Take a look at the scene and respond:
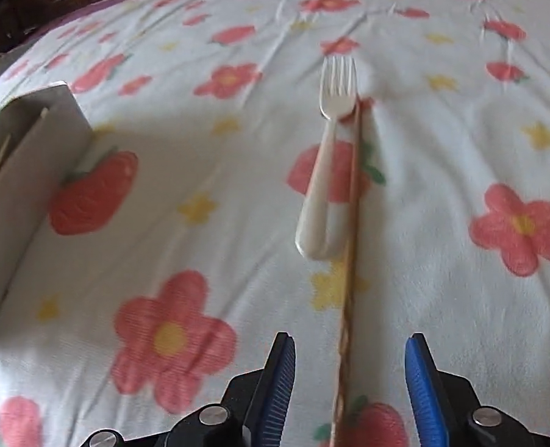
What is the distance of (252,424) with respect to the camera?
76 millimetres

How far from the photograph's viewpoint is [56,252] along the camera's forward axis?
0.722 feet

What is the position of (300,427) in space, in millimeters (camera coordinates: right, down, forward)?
(7, 78, 130)

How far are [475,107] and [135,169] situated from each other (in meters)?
0.24

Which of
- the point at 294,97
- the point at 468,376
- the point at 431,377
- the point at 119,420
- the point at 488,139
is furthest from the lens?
the point at 294,97

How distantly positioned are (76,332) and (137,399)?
5.8cm

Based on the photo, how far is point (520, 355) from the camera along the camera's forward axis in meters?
0.12

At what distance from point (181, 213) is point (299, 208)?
69 mm

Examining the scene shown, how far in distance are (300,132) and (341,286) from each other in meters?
0.11

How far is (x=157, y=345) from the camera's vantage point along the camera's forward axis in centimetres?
16.5

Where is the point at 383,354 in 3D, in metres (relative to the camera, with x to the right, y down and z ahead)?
(0.043, 0.053, 0.140)

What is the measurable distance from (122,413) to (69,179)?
191 millimetres

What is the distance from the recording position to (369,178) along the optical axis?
19.8 cm

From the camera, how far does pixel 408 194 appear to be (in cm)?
18.5

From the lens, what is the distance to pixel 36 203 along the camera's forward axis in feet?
0.78

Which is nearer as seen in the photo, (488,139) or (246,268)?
(246,268)

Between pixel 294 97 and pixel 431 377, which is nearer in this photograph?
pixel 431 377

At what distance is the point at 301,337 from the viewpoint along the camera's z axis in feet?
0.50

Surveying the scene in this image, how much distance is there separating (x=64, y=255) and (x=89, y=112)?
0.572 feet

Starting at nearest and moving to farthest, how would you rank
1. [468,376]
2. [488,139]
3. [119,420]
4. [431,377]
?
[431,377]
[468,376]
[119,420]
[488,139]

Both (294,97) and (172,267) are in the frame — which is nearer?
(172,267)

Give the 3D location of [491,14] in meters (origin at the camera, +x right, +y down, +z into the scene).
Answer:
(0.221, -0.238, 0.316)

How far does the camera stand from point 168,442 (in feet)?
0.22
